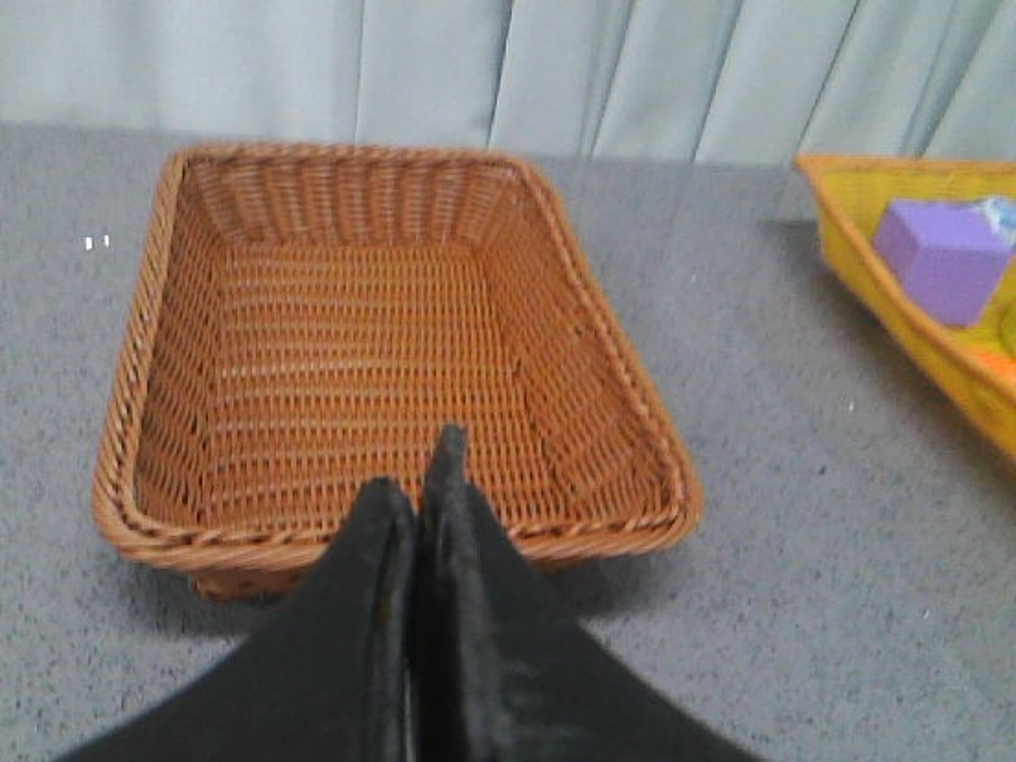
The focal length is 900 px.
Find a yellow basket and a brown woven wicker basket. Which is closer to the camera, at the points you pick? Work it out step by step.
Yellow basket: at (854, 188), depth ≈ 66.2 cm
Brown woven wicker basket: at (339, 300), depth ≈ 55.0 cm
Depths: 55.0 < 66.2
Closer: brown woven wicker basket
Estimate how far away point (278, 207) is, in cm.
59.0
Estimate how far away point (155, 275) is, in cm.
45.8
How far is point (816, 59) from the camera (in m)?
0.763
